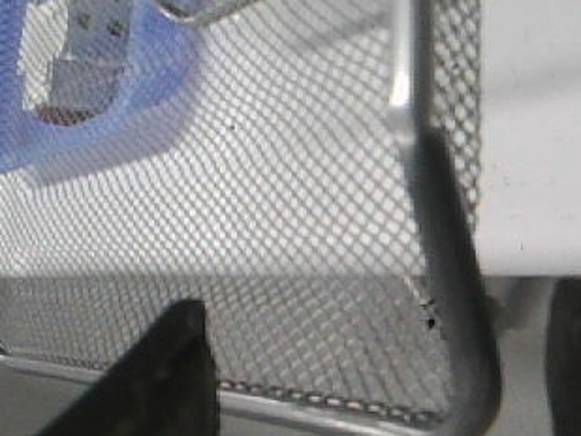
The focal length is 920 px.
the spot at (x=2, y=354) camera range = 0.318 metres
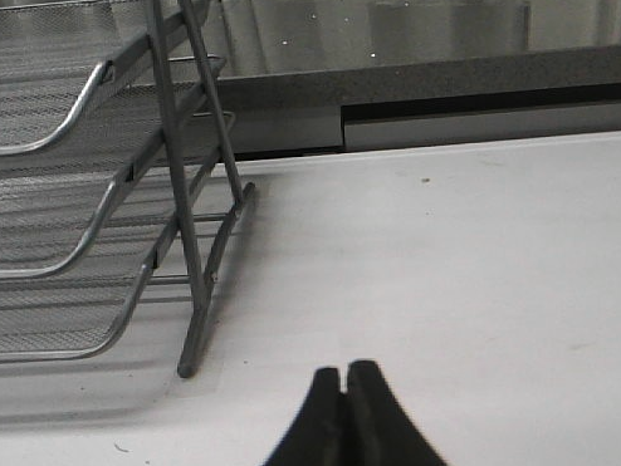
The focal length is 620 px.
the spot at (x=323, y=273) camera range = 0.483 metres
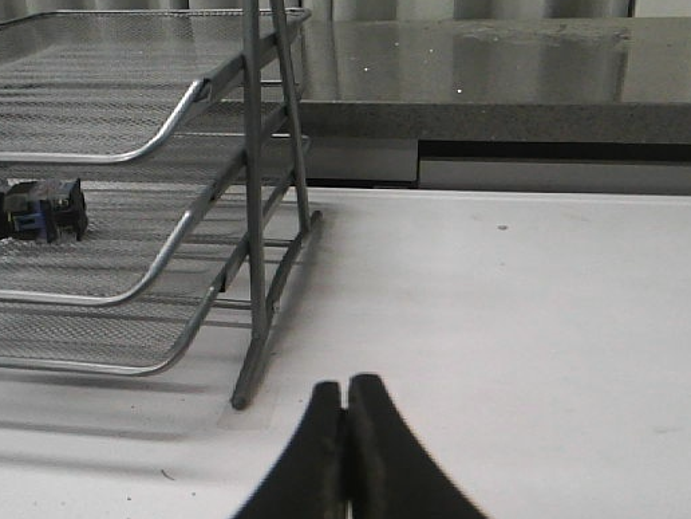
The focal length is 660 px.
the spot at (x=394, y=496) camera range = 0.076 metres
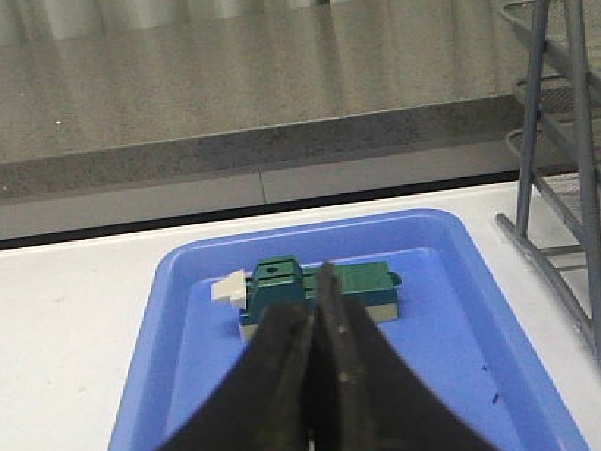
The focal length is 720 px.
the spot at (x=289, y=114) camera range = 0.716 metres
